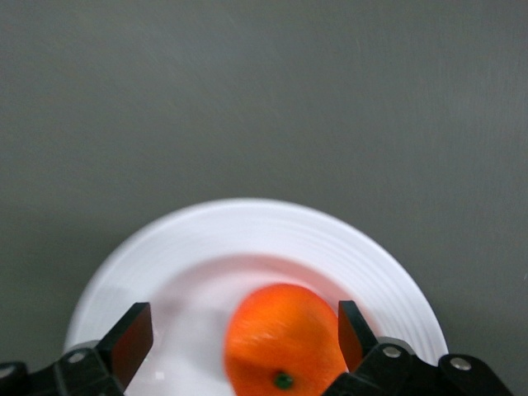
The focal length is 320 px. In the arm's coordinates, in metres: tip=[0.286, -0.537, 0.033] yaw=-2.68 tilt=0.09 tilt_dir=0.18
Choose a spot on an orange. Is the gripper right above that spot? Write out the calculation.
Orange: at (281, 352)
Where the gripper would land: (246, 322)
Offset right in the picture ≈ 0.018 m
Offset up in the picture ≈ -0.010 m
Picture right, in the arm's axes = (cos(yaw), sin(yaw)) = (cos(-2.68), sin(-2.68)) = (-0.895, -0.445)
Picture up, in the arm's axes = (-sin(yaw), cos(yaw)) = (0.445, -0.895)
Move = offset right × picture right + offset up × picture up = 0.018 × (-0.895, -0.445) + (-0.010) × (0.445, -0.895) = (-0.021, 0.001) m
New position = tip + move = (0.286, -0.537) + (-0.021, 0.001) = (0.265, -0.536) m
Distance to move = √((-0.021)² + 0.001²) = 0.021 m
Lined up (within 0.02 m)? 0.021 ≥ 0.02, so no
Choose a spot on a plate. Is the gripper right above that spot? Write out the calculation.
Plate: at (196, 260)
Where the gripper would land: (246, 322)
Offset right in the picture ≈ -0.035 m
Offset up in the picture ≈ 0.025 m
Picture right, in the arm's axes = (cos(yaw), sin(yaw)) = (cos(-2.68), sin(-2.68)) = (-0.895, -0.445)
Picture up, in the arm's axes = (-sin(yaw), cos(yaw)) = (0.445, -0.895)
Move = offset right × picture right + offset up × picture up = -0.035 × (-0.895, -0.445) + 0.025 × (0.445, -0.895) = (0.042, -0.007) m
New position = tip + move = (0.286, -0.537) + (0.042, -0.007) = (0.328, -0.544) m
Distance to move = √(0.042² + (-0.007)²) = 0.043 m
Lined up (within 0.02 m)? 0.043 ≥ 0.02, so no
